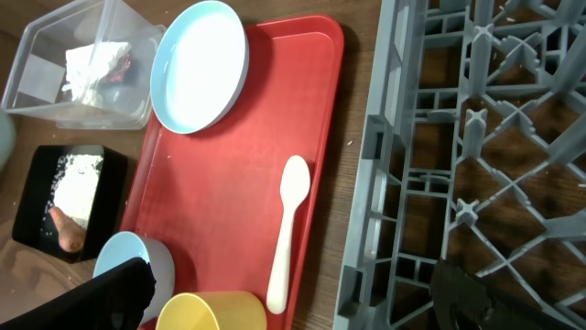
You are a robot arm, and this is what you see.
<question>Okay, how far behind point (536, 231) does point (261, 229) sit, in cm? Round it. Leave out the unit.</question>
<answer>11</answer>
<question>Given point (156, 206) and point (506, 157), return the one closer to the camera.</question>
<answer>point (506, 157)</answer>
<question>Range to point (61, 150), in cm? Round it. Leave out the unit.</question>
<answer>59</answer>
<question>How long would a straight line from point (506, 157) to point (536, 231) be, in cm? Round it. Leave out the unit.</question>
<answer>6</answer>
<question>Which one's further back, point (198, 295) or point (530, 251)?</question>
<answer>point (198, 295)</answer>
